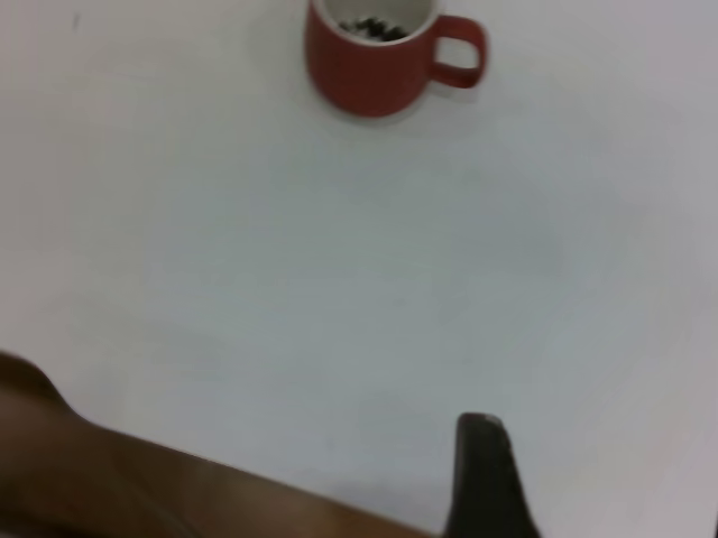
Can you tell how far the spot at x=181, y=149 is from the camera (centimeters)? Answer: 48.3
How far is the spot at x=181, y=149 from the red cup @ x=377, y=56 (centimeters)? Answer: 15.5
Can you see whether the spot at x=416, y=113 or the red cup @ x=377, y=56 is farther from the camera? Answer: spot at x=416, y=113
Need depth of the spot at x=246, y=330 from the camera. In centimeters, please. Answer: 45.1
If you measured straight from the spot at x=246, y=330 to the spot at x=416, y=113 with a ruler, what would you get (centimeters)? Answer: 20.2
Can you tell how much farther the camera is from the spot at x=703, y=31 than from the spot at x=386, y=407 (centimeters)? Answer: 9.3
Distance of the spot at x=365, y=203 from the lens (centimeters)? Answer: 48.1
How far from the spot at x=497, y=400 is the spot at x=365, y=203 (centimeters)? Answer: 16.2
